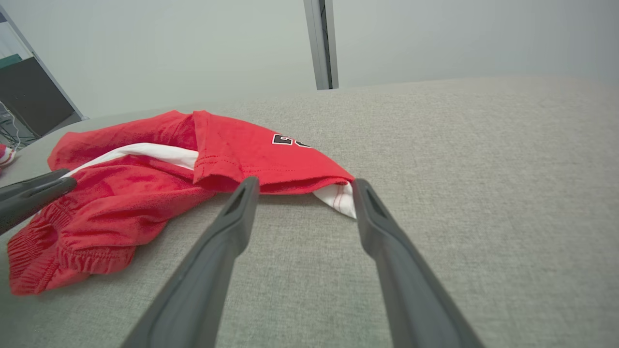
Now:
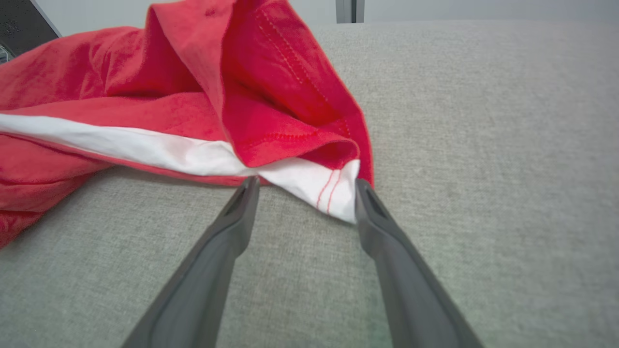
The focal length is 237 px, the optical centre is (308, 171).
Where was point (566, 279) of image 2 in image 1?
[455, 260]
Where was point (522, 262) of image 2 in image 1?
[427, 252]
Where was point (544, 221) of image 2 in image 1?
[443, 226]
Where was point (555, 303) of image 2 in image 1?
[447, 275]
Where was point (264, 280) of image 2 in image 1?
[266, 278]
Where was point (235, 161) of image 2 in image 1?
hidden
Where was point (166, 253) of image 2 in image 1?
hidden
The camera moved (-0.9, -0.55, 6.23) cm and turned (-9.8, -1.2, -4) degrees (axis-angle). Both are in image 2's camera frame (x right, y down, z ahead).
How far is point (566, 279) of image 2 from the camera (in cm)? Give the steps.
Match in image 1: (455, 260)
Lens distortion: too large to triangulate
Estimated depth ≈ 8.3 cm
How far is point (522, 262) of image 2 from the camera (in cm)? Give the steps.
Match in image 1: (427, 252)
Lens distortion: too large to triangulate
Estimated depth ≈ 8.9 cm
